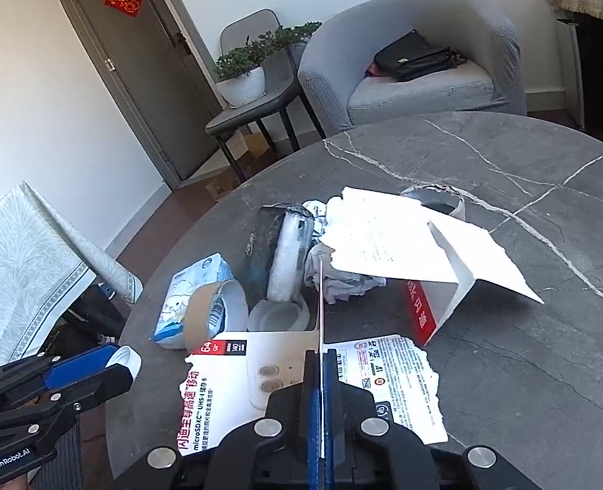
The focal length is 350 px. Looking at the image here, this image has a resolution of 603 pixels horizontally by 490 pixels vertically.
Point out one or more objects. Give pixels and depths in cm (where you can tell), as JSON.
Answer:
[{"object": "torn SanDisk card package", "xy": [231, 396], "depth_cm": 12.8}, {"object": "white ring", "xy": [279, 318]}]

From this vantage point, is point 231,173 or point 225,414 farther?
point 231,173

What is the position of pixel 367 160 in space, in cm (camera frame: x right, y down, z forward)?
(6.7, -8.8, 34.5)

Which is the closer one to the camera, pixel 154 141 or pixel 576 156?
pixel 576 156

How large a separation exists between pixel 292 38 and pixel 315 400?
153.1cm

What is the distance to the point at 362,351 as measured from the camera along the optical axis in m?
0.13

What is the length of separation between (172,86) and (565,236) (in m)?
2.83

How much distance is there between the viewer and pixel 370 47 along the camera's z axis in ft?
4.12

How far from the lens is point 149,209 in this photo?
229.2 cm

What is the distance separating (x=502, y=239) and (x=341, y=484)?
18.4 centimetres

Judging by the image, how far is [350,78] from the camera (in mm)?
1142

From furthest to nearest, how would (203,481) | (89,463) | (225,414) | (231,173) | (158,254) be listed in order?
(231,173) > (158,254) > (89,463) > (225,414) > (203,481)

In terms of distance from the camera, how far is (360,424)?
0.08 meters

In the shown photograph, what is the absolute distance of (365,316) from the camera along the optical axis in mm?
195

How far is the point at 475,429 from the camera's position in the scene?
0.389 ft

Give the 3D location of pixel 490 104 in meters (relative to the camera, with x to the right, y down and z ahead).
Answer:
(0.563, -0.438, 0.869)

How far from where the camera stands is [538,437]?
0.332 feet

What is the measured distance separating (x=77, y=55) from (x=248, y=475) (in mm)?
2620
